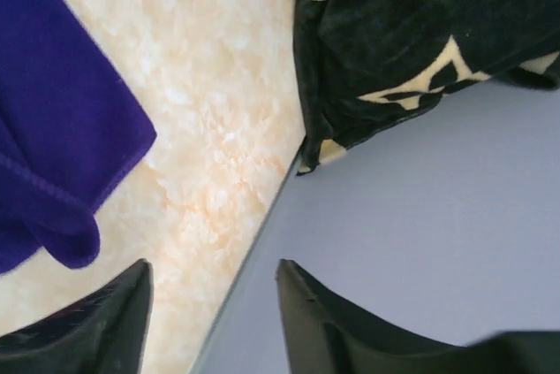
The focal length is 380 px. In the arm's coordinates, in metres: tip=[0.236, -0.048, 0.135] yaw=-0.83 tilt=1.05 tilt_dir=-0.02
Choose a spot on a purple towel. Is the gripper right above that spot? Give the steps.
Purple towel: pixel (4, 133)
Going straight down, the gripper lands at: (67, 225)
Offset right in the picture ≈ -0.025 m
Offset up in the picture ≈ 0.053 m
Picture right, in the arm's axes = (cos(yaw), sin(yaw)) = (cos(-0.83), sin(-0.83)) = (0.675, -0.738)
Picture up, in the arm's axes = (-sin(yaw), cos(yaw)) = (0.738, 0.675)
Move = offset right * picture right + offset up * picture up = -0.025 * (0.675, -0.738) + 0.053 * (0.738, 0.675) = (0.022, 0.054) m
Goal = tip + move = (0.236, -0.048) + (0.022, 0.054) = (0.258, 0.006) m
Distance to move = sqrt(0.022^2 + 0.054^2) = 0.058 m
Lined up (within 0.02 m)? 0.058 >= 0.02, so no
